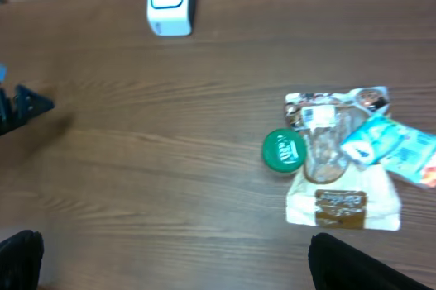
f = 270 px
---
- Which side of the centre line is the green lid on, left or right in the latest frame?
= right
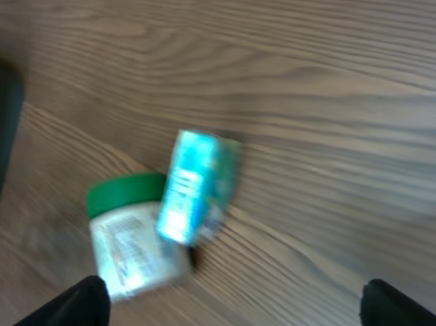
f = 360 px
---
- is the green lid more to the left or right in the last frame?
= left
